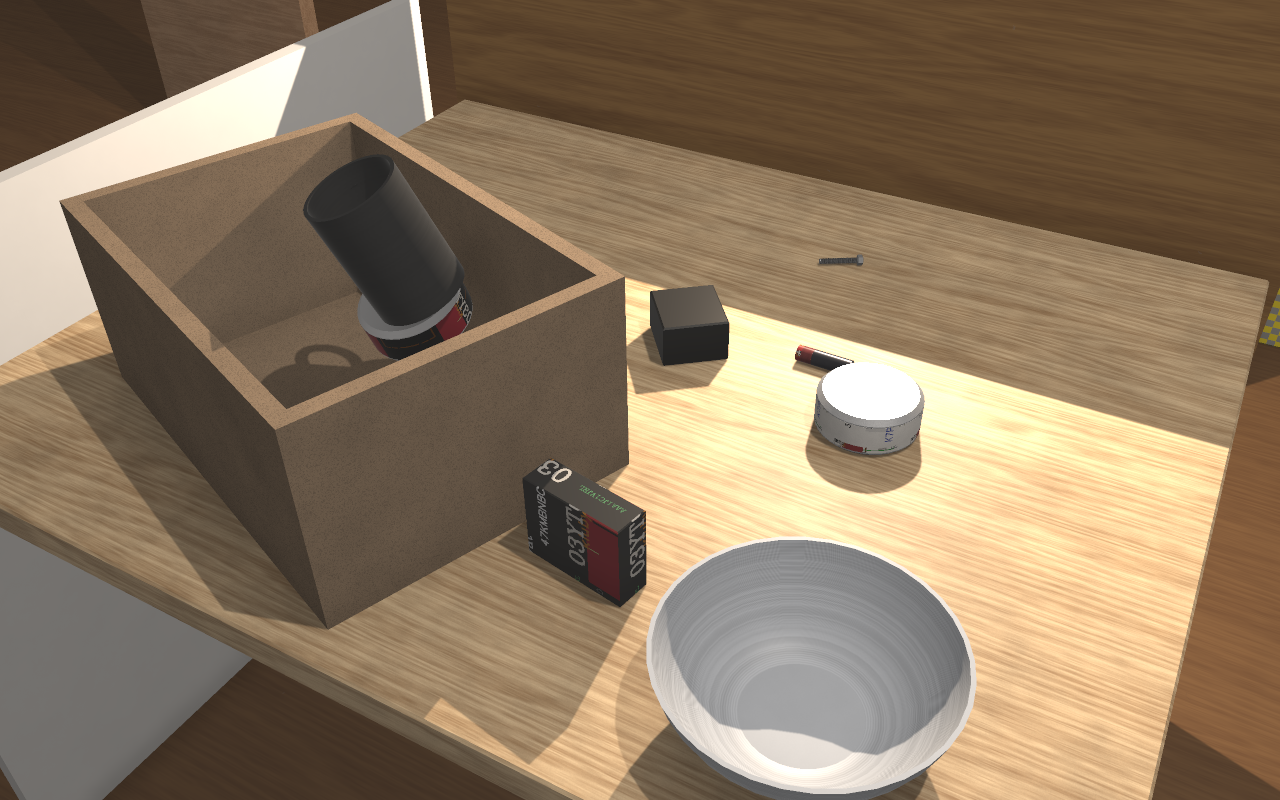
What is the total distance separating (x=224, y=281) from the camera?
38.82 inches

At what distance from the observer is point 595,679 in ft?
2.33

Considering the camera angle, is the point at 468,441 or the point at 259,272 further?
the point at 259,272

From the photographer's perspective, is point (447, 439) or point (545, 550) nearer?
point (447, 439)

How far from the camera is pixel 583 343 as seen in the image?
780mm

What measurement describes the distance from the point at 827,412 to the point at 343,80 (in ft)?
2.66

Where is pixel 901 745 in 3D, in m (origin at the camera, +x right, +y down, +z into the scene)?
(0.152, 0.201, 0.651)

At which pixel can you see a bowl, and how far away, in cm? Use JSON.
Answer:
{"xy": [810, 668], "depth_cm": 71.1}

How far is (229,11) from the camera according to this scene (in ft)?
8.40

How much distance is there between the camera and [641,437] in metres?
0.90

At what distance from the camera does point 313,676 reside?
2.395 ft

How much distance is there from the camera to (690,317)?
0.97m

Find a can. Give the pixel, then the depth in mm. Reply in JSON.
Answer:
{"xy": [869, 408], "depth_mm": 874}

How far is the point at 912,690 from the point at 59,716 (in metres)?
1.03

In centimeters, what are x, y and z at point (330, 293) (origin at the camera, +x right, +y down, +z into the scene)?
(-29.3, -10.1, 106.4)

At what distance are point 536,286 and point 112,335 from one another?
371 millimetres

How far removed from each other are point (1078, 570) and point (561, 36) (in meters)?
0.88

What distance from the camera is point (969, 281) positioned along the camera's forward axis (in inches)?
42.96

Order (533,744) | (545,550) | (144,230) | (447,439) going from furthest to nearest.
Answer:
(144,230) → (545,550) → (447,439) → (533,744)
